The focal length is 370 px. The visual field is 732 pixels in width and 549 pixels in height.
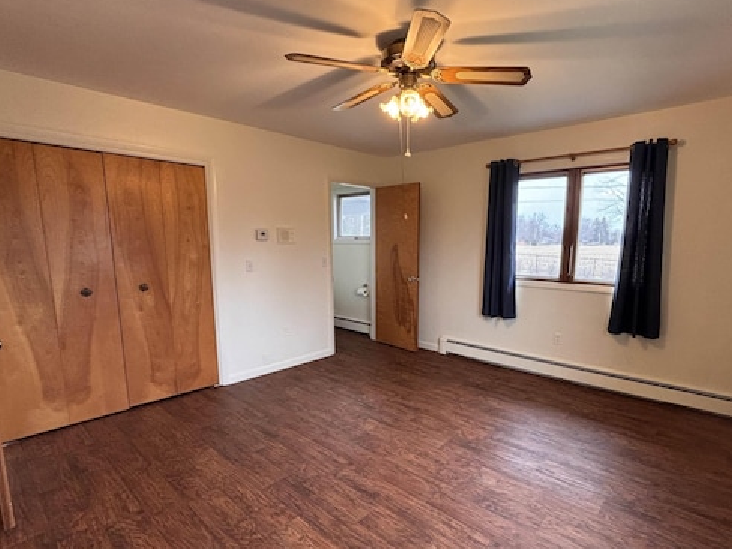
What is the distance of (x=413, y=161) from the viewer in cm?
462

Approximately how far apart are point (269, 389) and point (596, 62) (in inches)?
134

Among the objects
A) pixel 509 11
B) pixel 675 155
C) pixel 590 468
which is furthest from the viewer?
pixel 675 155

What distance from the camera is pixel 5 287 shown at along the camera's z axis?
2651 mm

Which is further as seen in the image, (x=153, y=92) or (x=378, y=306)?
(x=378, y=306)

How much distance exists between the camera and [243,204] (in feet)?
11.9

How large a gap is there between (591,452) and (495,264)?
6.47 ft

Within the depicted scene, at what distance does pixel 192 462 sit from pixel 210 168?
232 centimetres

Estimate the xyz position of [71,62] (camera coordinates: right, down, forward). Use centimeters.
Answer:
(-166, -120, 246)

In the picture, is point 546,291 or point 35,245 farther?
point 546,291

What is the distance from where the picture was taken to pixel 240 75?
2527mm

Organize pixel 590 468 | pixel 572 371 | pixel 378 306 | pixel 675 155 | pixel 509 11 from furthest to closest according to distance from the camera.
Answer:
1. pixel 378 306
2. pixel 572 371
3. pixel 675 155
4. pixel 590 468
5. pixel 509 11

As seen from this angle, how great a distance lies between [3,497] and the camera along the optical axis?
181cm

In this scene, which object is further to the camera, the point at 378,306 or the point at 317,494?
the point at 378,306

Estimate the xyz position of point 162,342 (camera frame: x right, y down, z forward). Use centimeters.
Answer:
(-165, 59, 328)

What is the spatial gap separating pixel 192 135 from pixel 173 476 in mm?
2567

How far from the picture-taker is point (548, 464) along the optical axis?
82.6 inches

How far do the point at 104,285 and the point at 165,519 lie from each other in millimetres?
1847

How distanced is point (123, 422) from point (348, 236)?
141 inches

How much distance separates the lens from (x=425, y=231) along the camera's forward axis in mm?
4498

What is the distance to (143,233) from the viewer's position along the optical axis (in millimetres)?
3146

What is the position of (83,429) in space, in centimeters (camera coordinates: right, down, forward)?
(-198, 112, 283)

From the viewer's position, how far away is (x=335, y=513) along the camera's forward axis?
181 cm
